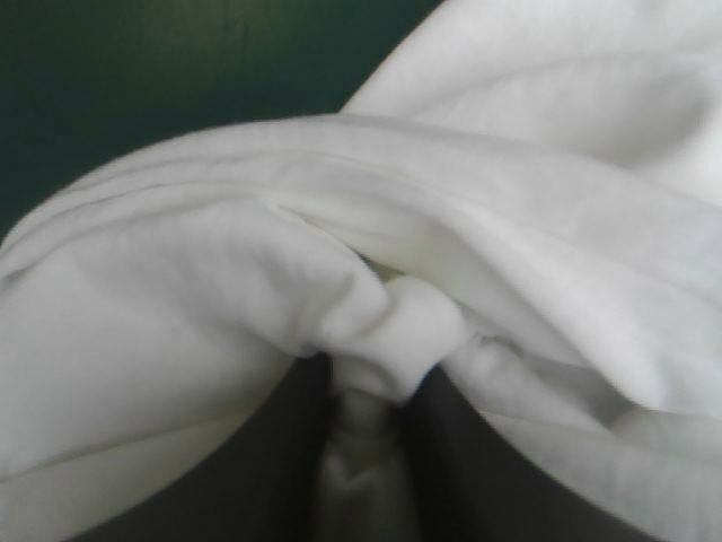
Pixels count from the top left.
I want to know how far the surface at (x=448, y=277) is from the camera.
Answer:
10.8 centimeters
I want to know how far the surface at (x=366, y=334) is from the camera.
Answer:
9.9 centimeters
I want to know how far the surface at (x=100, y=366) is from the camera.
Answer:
11.3 centimeters
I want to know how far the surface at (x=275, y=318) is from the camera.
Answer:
10.7 centimeters
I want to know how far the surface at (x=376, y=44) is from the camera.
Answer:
13.5 centimeters
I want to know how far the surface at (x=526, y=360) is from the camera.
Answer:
10.8 centimeters
